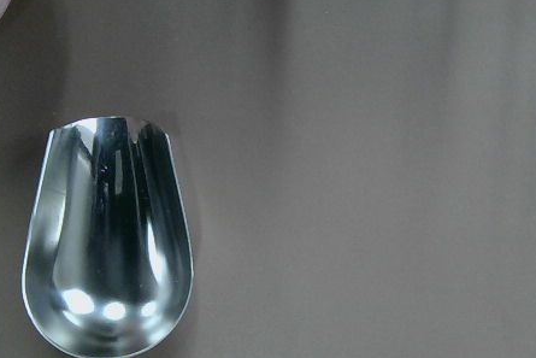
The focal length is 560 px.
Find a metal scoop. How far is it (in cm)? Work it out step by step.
Location: (110, 256)
Opposite edges: (24, 302), (175, 327)
Apparent span = √((175 − 24)² + (327 − 302)²) = 153 px
Physical span ≈ 8.6 cm
Depth = focal length × physical span ÷ apparent span = 560 × 8.6 ÷ 153 = 31.5 cm
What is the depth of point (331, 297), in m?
0.377
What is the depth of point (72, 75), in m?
0.346
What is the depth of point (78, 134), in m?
0.334
